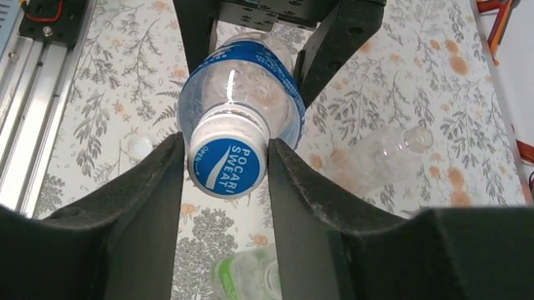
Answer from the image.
1. If a caption for this image read 'the loose white cap at [138, 147] is on the left, the green-tinted bottle at [252, 288] is on the right', would the caption contain an error?
no
2. Would the loose white cap at [138, 147] have a bigger row number than the green-tinted bottle at [252, 288] in an image array where row 0 is the top?
no
3. Which direction should the loose white cap at [138, 147] be pushed, toward the camera or away from the camera, so it ends up the same distance from the lens as the green-tinted bottle at [252, 288]?
toward the camera
4. Excluding the object nearer the left edge of the view, which one remains, the green-tinted bottle at [252, 288] or the loose white cap at [138, 147]?
the green-tinted bottle
5. In a Cartesian frame with y pointing up over the image, would subtracting the y of the green-tinted bottle at [252, 288] from the y of the loose white cap at [138, 147] give a negative or positive number?
positive
